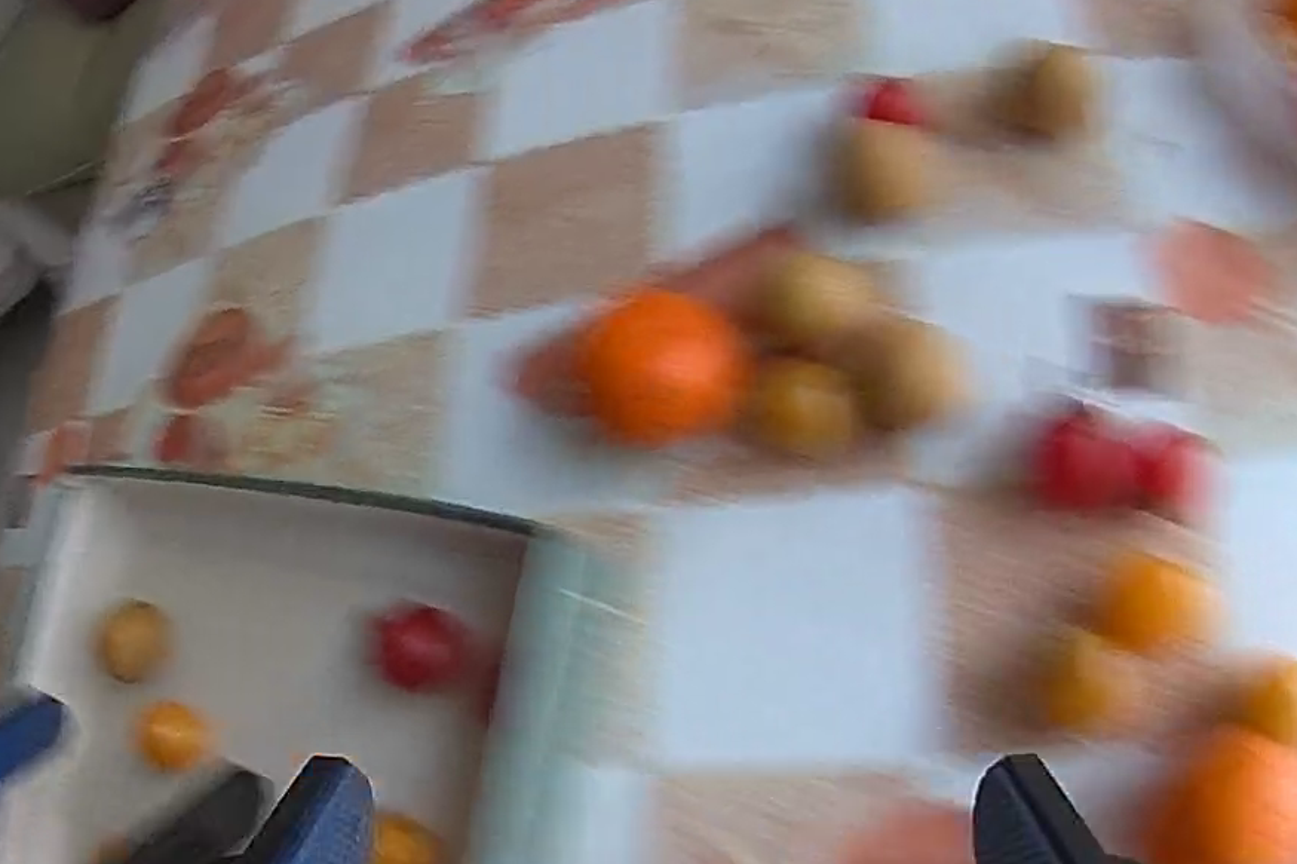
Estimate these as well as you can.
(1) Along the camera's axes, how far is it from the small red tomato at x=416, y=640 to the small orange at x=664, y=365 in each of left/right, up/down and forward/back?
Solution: Right 0.060 meters, up 0.063 meters, back 0.012 meters.
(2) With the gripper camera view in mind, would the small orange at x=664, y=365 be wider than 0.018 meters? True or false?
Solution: True.
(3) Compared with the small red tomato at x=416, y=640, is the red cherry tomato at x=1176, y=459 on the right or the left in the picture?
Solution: Right.
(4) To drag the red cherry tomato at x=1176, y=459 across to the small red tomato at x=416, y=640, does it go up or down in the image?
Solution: Down.
